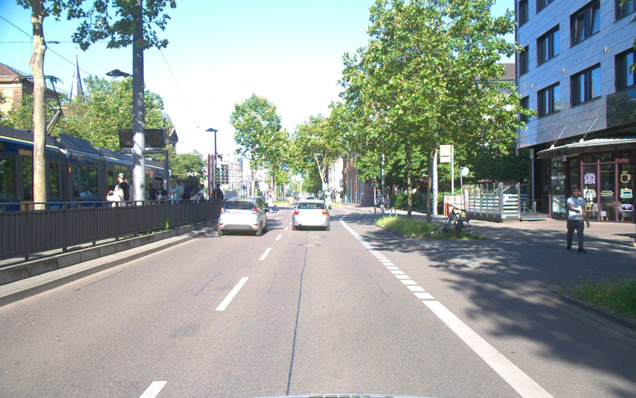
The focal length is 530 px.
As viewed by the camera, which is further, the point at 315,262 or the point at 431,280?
the point at 315,262

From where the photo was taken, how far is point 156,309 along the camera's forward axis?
7.46 metres

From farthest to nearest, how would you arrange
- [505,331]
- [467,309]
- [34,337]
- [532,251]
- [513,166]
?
[513,166] > [532,251] > [467,309] > [505,331] > [34,337]

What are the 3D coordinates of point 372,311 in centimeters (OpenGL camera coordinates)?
(68, -152, -736)

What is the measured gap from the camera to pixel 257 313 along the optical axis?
7187mm

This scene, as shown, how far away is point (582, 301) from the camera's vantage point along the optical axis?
301 inches

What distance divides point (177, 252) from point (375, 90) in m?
12.2

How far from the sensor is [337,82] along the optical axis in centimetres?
2967

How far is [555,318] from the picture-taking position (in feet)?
23.0

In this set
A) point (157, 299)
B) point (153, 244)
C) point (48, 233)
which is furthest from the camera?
point (153, 244)

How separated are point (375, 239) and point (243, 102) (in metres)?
38.6

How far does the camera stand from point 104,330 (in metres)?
6.25

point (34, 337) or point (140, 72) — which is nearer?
point (34, 337)

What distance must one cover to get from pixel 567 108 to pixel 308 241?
1757cm

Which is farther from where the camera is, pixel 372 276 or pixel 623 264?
pixel 623 264

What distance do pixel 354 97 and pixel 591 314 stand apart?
2191 cm

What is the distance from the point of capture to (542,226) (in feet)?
79.9

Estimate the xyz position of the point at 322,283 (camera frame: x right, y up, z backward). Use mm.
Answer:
(-12, -1531, -9854)

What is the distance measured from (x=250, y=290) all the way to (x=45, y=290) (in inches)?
127

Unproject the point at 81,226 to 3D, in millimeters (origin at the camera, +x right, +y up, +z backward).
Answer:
(-5101, -606, -11295)

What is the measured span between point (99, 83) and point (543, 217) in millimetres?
61014

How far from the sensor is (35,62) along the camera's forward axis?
11015 millimetres

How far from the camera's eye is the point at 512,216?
93.3ft
